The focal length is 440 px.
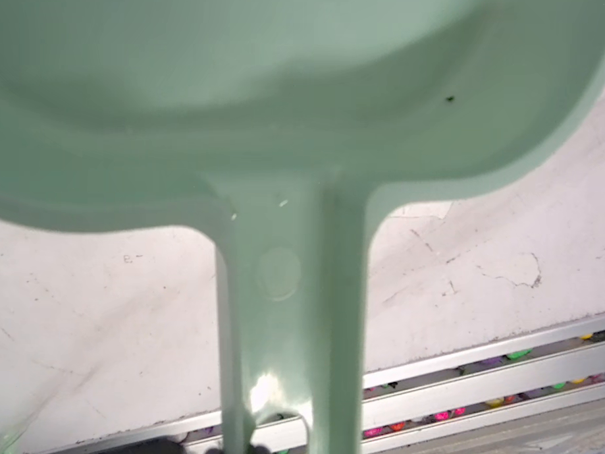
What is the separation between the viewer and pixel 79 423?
0.199 m

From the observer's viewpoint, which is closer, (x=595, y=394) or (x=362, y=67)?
(x=362, y=67)

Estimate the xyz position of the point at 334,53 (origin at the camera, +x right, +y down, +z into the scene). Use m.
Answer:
(0.007, -0.040, 0.111)

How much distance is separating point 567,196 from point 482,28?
0.104 metres

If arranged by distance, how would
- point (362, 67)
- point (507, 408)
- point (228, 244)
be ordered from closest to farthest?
point (228, 244) → point (362, 67) → point (507, 408)

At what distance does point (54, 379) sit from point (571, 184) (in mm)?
227

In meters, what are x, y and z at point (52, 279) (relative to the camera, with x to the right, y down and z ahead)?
(-0.098, 0.019, 0.161)

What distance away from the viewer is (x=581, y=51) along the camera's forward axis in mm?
99

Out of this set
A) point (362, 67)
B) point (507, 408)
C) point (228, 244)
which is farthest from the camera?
point (507, 408)

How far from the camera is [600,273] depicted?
0.217 metres

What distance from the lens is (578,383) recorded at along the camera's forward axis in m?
0.264

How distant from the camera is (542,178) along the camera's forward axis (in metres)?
0.187

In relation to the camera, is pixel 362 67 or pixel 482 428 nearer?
pixel 362 67

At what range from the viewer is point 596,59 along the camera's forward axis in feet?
0.314

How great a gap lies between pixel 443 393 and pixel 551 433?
7.6cm

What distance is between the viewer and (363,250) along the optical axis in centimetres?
8.2

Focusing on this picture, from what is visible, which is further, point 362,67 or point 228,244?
point 362,67

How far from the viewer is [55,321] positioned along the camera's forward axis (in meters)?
0.169

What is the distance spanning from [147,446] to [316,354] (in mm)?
182

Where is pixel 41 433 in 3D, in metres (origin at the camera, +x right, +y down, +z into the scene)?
(-0.130, 0.095, 0.203)

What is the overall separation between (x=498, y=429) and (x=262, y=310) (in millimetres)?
230

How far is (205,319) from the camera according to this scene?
0.606ft

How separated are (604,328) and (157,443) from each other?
232 millimetres
